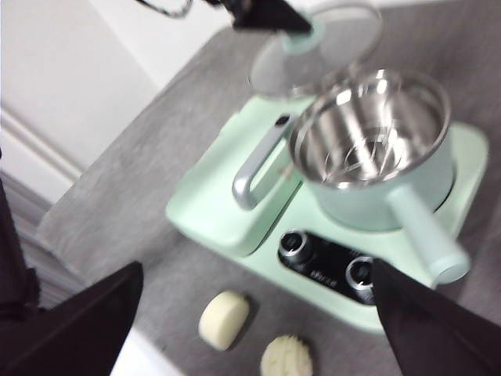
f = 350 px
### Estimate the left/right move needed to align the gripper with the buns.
About 1.5 inches left, I think.

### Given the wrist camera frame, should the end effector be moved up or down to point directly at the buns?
I'd say down.

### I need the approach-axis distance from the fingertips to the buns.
About 8.8 inches.

